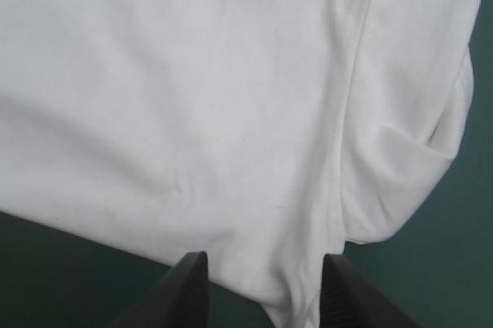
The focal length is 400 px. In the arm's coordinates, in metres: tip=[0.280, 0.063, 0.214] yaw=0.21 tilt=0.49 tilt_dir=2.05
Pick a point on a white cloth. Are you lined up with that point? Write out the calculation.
White cloth: pixel (257, 133)
Spot straight below the gripper: (289, 251)
Offset right in the picture ~ -0.021 m
Offset up in the picture ~ 0.073 m
Picture right, in the arm's axes = (cos(yaw), sin(yaw)) = (cos(0.21), sin(0.21)) = (0.978, 0.208)
Picture up, in the arm's axes = (-sin(yaw), cos(yaw)) = (-0.208, 0.978)
Move = offset right * picture right + offset up * picture up = -0.021 * (0.978, 0.208) + 0.073 * (-0.208, 0.978) = (-0.036, 0.067) m
New position = tip + move = (0.280, 0.063) + (-0.036, 0.067) = (0.244, 0.130) m
Distance to move = sqrt((-0.036)**2 + 0.067**2) = 0.076 m
Lined up (within 0.02 m)? 0.076 >= 0.02, so no
